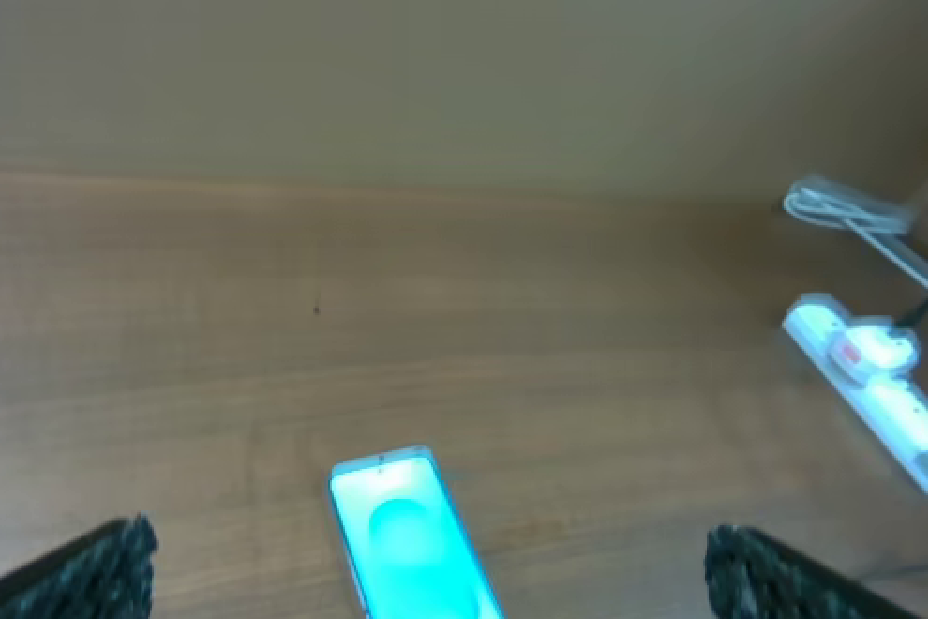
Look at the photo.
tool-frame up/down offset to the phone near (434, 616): 20 centimetres down.
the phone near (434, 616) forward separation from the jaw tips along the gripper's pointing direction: 16 centimetres.
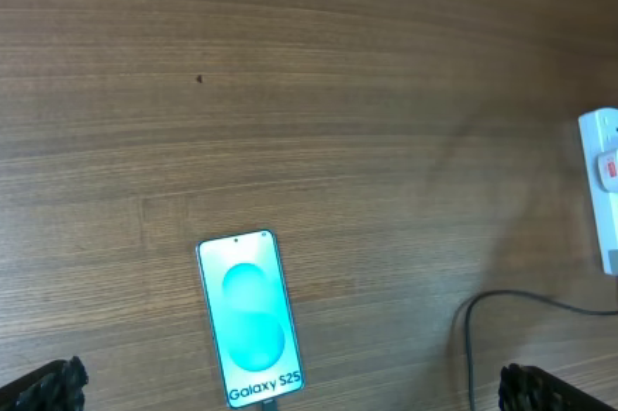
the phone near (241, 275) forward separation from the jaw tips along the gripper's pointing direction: 27 centimetres.
